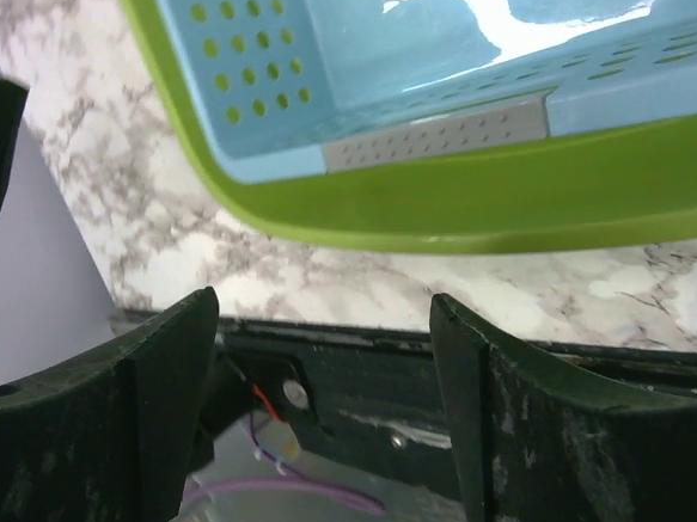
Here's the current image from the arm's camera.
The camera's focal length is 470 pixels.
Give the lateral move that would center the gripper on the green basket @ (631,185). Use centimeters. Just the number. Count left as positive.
-8.6

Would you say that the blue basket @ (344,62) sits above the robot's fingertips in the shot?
yes

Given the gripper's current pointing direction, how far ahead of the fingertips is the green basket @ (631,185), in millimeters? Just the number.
13

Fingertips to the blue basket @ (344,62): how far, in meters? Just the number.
0.156

